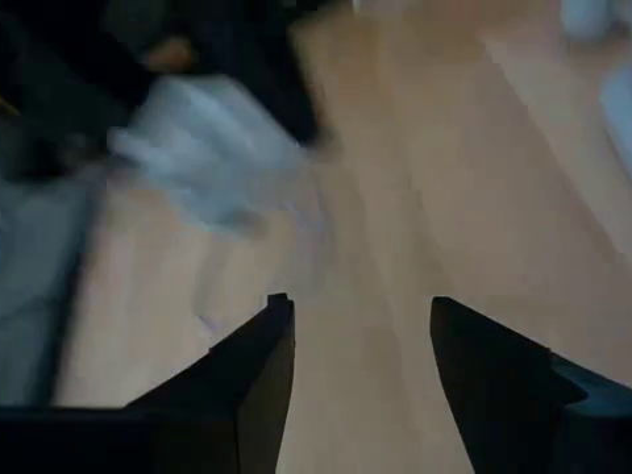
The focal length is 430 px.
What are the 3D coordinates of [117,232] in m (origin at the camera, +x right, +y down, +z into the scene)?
(-0.234, -0.005, 0.503)

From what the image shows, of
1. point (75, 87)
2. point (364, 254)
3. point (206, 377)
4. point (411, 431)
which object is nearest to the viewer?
point (206, 377)

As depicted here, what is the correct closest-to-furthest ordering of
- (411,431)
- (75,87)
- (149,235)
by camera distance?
(75,87) < (411,431) < (149,235)

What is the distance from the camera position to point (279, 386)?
8.4cm

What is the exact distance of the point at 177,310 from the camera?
1.277 feet

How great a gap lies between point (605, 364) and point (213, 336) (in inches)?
10.65

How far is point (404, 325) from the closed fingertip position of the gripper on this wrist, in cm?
17.6

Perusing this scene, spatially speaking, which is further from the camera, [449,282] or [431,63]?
[431,63]

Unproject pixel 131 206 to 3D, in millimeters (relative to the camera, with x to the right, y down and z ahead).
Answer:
(-225, -38, 519)

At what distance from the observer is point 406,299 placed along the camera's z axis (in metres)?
0.284

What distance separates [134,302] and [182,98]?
0.323 meters

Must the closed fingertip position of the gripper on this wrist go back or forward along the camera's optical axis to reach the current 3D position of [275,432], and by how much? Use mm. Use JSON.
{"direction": "back", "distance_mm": 30}

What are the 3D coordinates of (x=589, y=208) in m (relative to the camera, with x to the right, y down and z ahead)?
(0.164, -0.017, 0.253)

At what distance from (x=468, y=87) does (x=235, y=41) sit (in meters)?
0.272

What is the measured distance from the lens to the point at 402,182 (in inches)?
13.12

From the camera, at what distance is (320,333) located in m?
0.303

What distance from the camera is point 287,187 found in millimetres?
396

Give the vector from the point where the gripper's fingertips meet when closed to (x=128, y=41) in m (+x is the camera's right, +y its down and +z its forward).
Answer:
(-0.079, -0.090, 0.044)

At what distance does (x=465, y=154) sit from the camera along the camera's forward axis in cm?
31.7

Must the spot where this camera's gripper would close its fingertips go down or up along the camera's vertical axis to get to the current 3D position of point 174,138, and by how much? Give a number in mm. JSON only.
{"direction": "up", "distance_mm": 56}

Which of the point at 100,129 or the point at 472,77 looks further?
the point at 472,77

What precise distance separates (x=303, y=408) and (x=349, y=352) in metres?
0.048

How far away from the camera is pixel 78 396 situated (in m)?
0.400

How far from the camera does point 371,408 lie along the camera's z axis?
260mm

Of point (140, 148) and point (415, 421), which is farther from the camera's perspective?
point (415, 421)

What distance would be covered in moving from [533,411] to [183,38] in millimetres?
160

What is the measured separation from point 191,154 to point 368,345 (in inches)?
7.10
